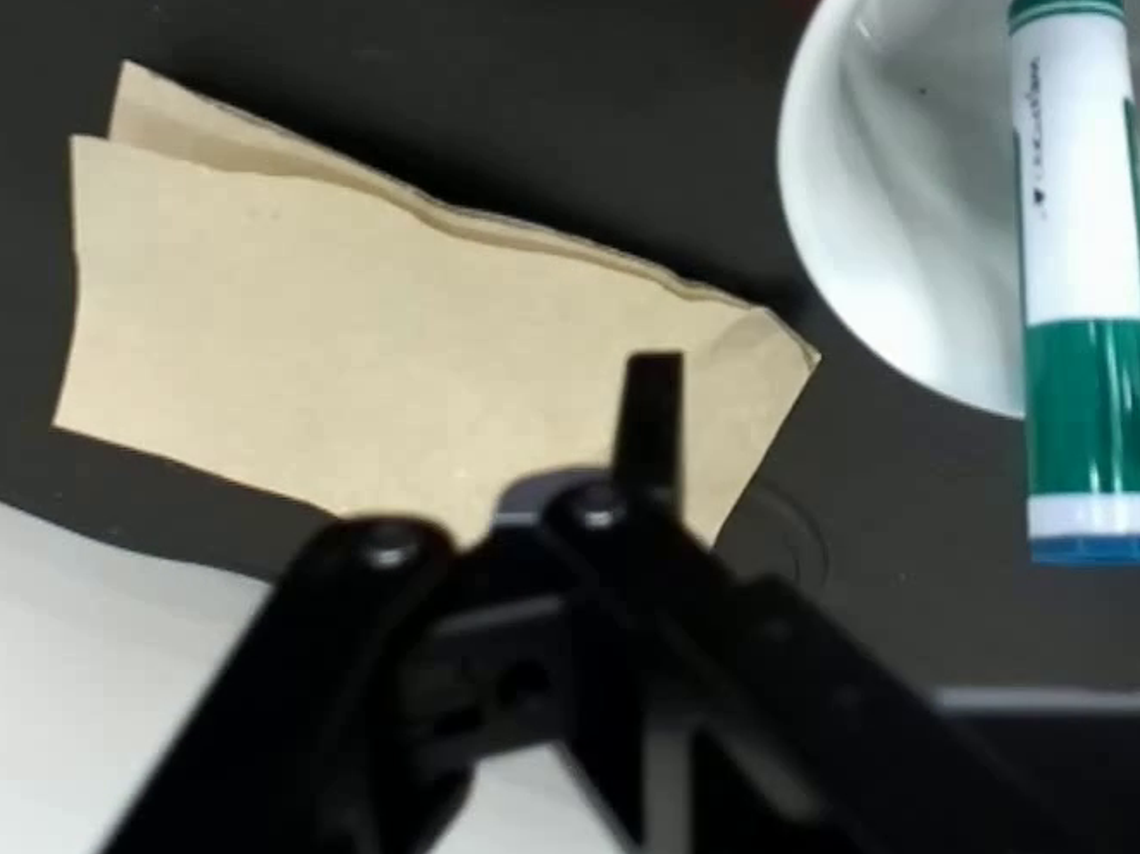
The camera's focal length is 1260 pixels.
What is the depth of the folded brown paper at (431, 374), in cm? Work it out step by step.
Real size ≈ 16.8 cm
Endpoints: (73, 237), (743, 494)
Size in the image = √((743 - 73)² + (494 - 237)²) = 718 px
Distance from the camera = focal length × real size / size in the image = 1260 × 16.8 / 718 = 29.5 cm
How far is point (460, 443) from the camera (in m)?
0.31
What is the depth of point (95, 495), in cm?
33.3
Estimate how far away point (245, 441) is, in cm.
31.5
